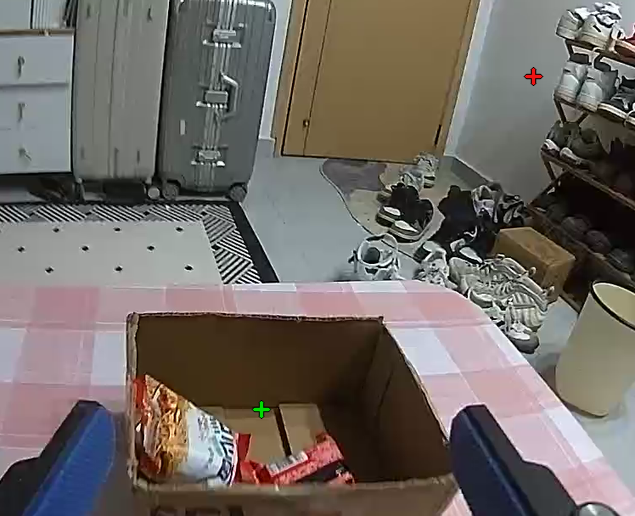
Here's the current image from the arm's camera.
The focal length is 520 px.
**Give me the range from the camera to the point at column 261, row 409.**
0.52 metres

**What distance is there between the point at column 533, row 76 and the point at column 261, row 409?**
2.56 metres

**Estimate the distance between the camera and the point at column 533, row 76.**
2.48 metres

